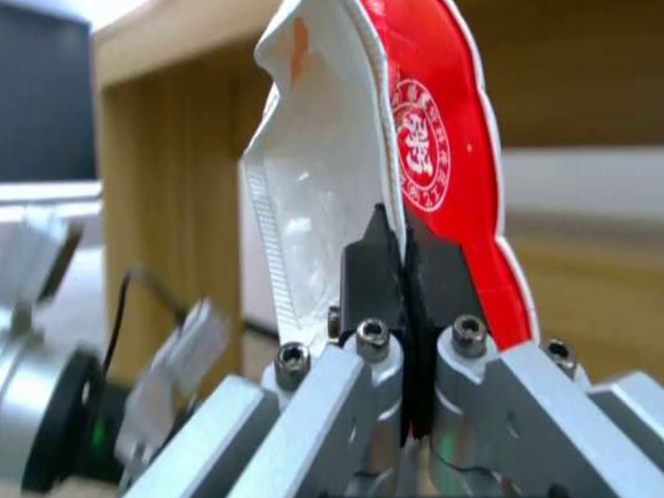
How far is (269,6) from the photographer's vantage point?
1.651ft

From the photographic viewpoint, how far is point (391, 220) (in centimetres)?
13.2

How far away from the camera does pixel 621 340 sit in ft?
0.996

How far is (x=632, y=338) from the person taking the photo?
0.979ft

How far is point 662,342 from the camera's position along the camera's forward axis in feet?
0.937

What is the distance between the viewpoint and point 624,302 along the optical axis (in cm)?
30.1
